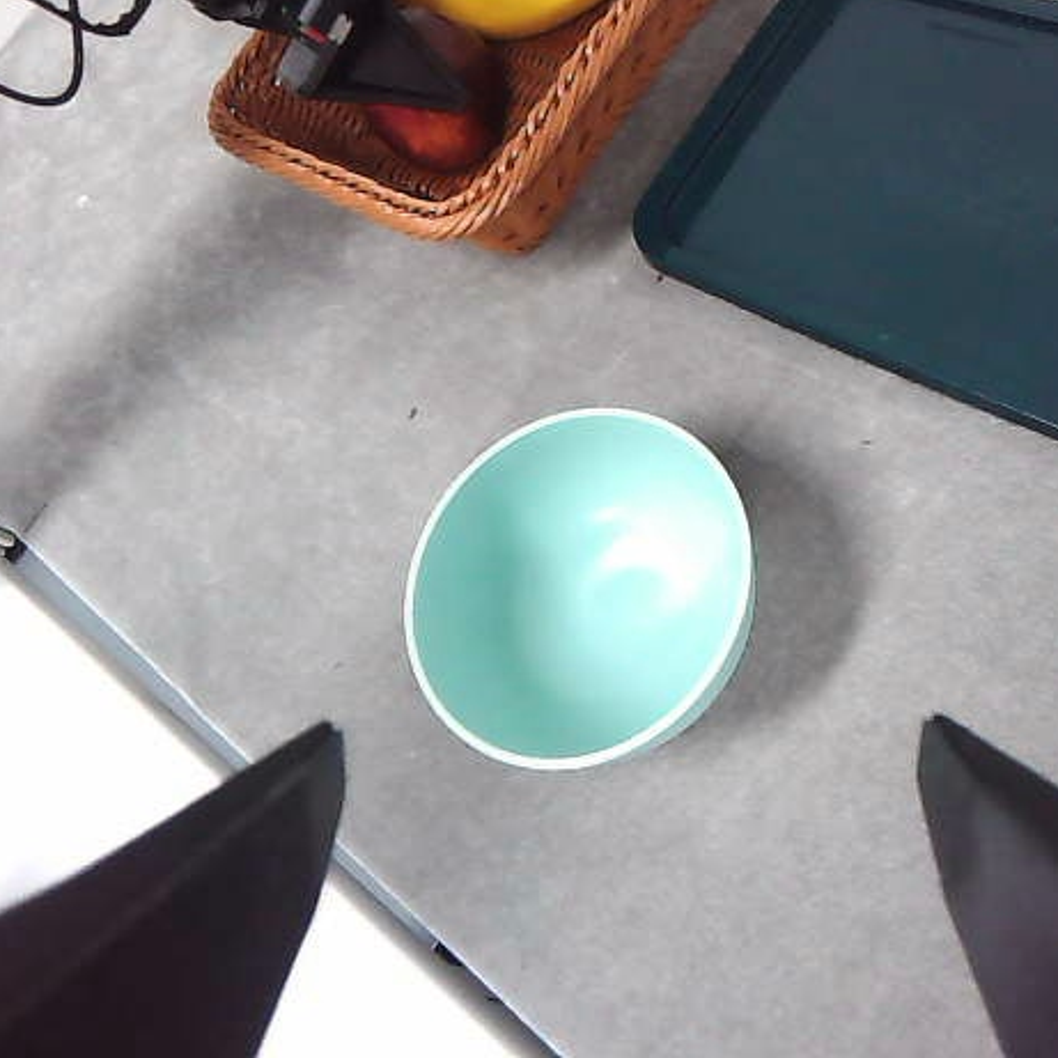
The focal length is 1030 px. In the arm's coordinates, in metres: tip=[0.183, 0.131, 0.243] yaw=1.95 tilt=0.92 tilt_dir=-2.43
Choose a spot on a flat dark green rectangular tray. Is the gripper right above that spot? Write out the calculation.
Flat dark green rectangular tray: pixel (1004, 212)
Where the gripper would land: (920, 928)
Offset right in the picture: about 0.060 m
Offset up in the picture: about 0.242 m
Picture right, in the arm's axes = (cos(yaw), sin(yaw)) = (cos(1.95), sin(1.95)) = (-0.370, 0.929)
Picture up, in the arm's axes = (-sin(yaw), cos(yaw)) = (-0.929, -0.370)
Move = offset right * picture right + offset up * picture up = 0.060 * (-0.370, 0.929) + 0.242 * (-0.929, -0.370) = (-0.247, -0.034) m
Target = tip + move = (0.183, 0.131) + (-0.247, -0.034) = (-0.064, 0.097) m
Distance to move = sqrt((-0.247)^2 + (-0.034)^2) = 0.249 m
Lined up (within 0.02 m)? 0.249 >= 0.02, so no
